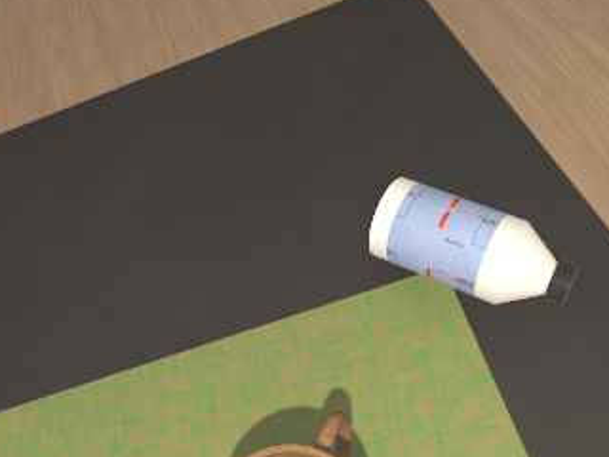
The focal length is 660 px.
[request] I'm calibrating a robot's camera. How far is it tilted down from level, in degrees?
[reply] Roughly 54 degrees.
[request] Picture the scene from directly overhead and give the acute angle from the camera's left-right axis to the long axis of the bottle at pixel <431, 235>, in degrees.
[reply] Roughly 32 degrees.
